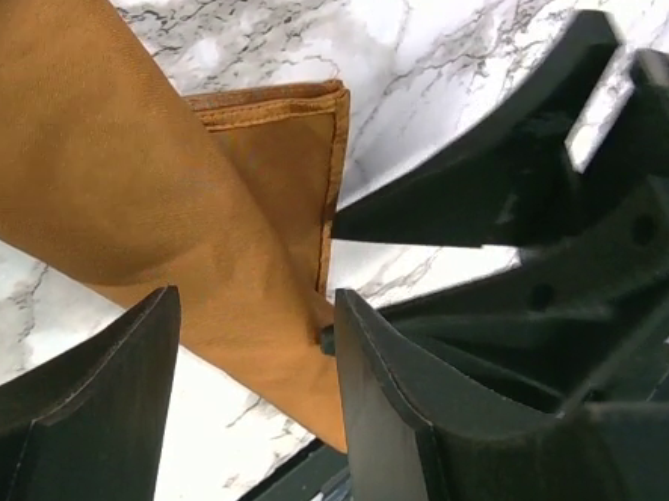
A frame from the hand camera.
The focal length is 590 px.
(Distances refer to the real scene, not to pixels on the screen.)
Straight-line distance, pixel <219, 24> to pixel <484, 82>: 170 millimeters.
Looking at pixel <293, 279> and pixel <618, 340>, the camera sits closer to pixel <618, 340>.
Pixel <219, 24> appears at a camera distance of 179 millimeters.
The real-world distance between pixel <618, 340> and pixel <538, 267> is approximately 27 millimeters.
